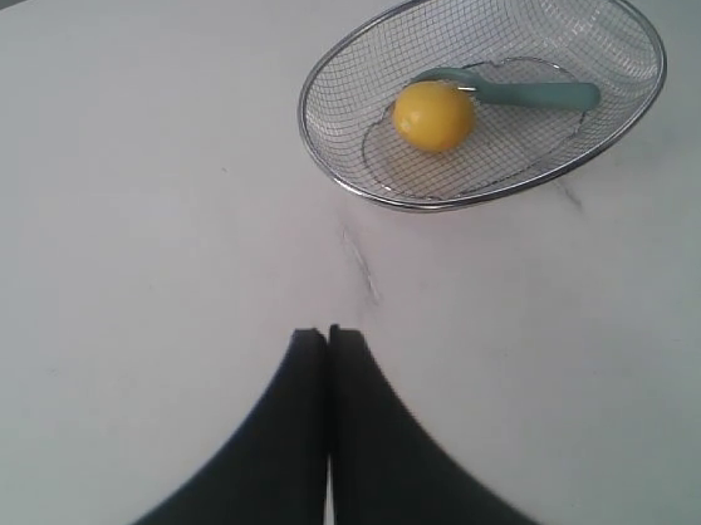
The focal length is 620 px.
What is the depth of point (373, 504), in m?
0.065
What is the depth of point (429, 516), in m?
0.062
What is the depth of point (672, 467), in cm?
37.3
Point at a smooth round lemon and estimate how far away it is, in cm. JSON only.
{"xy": [434, 114], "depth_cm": 47.8}
